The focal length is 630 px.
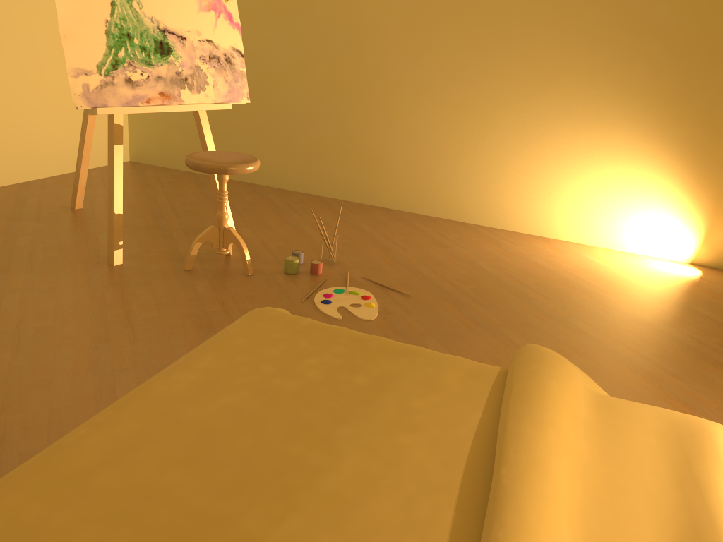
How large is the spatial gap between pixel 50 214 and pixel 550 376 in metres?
3.30

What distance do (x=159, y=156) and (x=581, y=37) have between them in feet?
10.9

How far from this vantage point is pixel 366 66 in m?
4.28

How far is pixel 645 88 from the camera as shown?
3.70 m

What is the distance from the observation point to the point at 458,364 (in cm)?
149

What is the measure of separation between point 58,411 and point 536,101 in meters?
3.24

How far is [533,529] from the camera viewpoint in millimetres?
918

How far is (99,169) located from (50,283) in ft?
7.75

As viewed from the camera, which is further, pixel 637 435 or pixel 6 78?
pixel 6 78

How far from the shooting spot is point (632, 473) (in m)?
1.16

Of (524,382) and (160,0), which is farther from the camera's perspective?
(160,0)

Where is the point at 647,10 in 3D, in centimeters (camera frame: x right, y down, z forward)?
(163, -149, 358)

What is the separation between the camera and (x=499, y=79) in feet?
13.1

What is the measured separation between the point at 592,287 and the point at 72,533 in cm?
294

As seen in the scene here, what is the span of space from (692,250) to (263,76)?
10.3ft

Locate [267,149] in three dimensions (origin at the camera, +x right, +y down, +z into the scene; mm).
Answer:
(-716, -925, 4756)

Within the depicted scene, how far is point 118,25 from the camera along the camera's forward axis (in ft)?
9.47

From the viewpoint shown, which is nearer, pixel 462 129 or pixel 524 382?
pixel 524 382

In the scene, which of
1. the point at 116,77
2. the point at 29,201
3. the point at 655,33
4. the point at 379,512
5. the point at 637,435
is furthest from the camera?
the point at 29,201

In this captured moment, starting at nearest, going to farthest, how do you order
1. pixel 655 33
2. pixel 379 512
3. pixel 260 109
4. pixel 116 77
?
pixel 379 512 < pixel 116 77 < pixel 655 33 < pixel 260 109

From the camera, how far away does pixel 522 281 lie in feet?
10.9

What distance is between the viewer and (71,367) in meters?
2.14

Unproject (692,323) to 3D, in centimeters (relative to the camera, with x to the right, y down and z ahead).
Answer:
(158, 25, 299)
